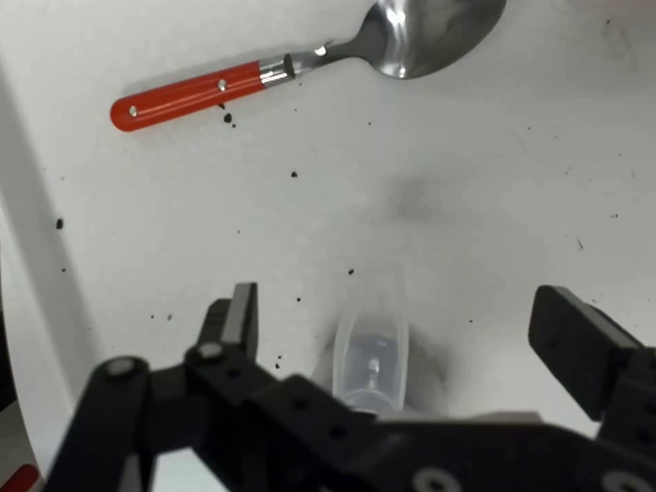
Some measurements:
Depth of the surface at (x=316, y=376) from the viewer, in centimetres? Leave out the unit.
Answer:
28.9
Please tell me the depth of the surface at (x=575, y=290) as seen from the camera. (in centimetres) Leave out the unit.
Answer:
25.1
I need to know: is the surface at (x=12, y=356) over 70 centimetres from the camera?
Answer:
No.
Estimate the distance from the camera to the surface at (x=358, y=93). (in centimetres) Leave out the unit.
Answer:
23.9
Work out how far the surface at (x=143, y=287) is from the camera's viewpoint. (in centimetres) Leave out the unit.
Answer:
29.3
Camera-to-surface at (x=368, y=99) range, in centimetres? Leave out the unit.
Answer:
23.9
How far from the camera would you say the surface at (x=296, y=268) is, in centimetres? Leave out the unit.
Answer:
27.2
